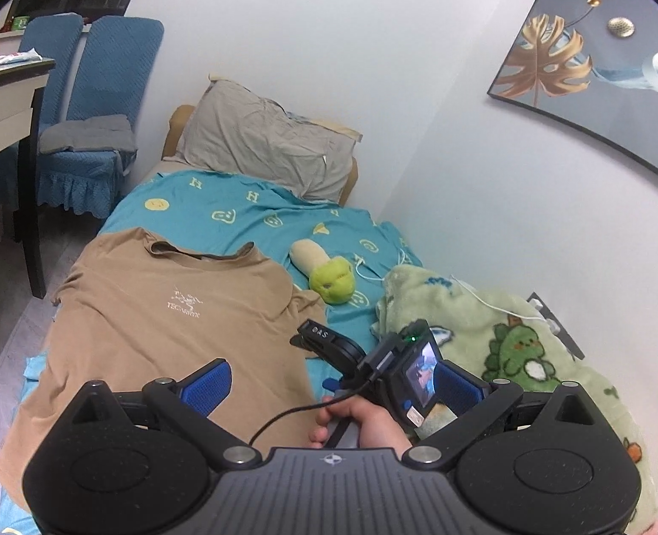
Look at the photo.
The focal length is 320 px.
In this picture, how far from the camera is the fluffy green dinosaur blanket at (500,343), in m?
0.505

Is distance camera to the teal bedsheet at (254,211) smaller than 2 meters? Reply YES or NO.
YES

Please tell me the depth of the tan T-shirt at (159,312) as seen from the camera. (in m)
0.484

How far does the grey pillow at (262,134) lie from the point of view of this shot, in m?
1.089

depth of the spot at pixel (381,415)
(in m)
0.281

I need the actual distance from the teal bedsheet at (254,211) to the tan T-shirt at (159,312), not the on-screen one. (in m)
0.515

The spot at pixel (343,103) further away than the spot at pixel (387,188)? Reply YES or NO.
NO

Estimate how far from the lens the spot at pixel (303,180) is. (in m)
1.200

